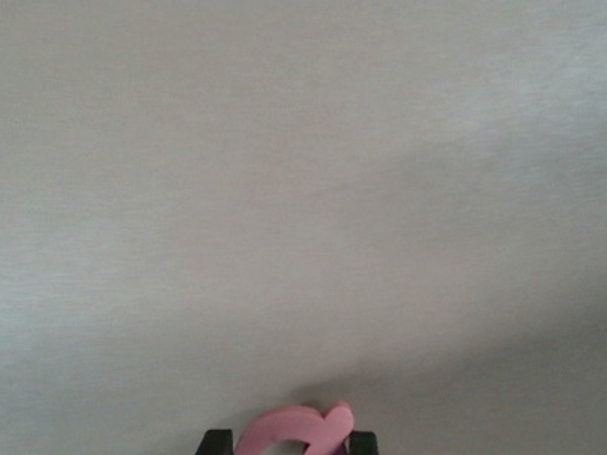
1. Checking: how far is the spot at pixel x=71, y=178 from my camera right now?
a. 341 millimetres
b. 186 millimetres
b. 186 millimetres
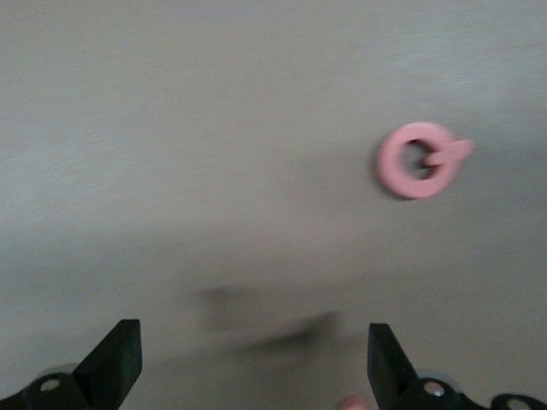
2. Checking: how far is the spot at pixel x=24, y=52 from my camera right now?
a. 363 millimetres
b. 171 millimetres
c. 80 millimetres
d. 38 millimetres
b. 171 millimetres
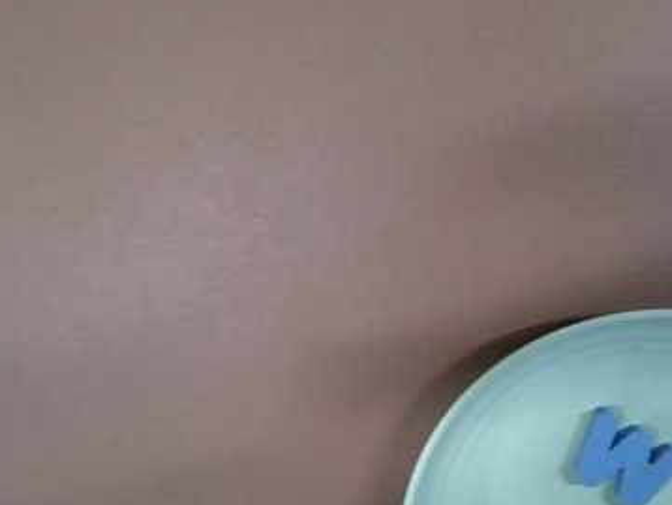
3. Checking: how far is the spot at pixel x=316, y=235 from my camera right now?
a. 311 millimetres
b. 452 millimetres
a. 311 millimetres
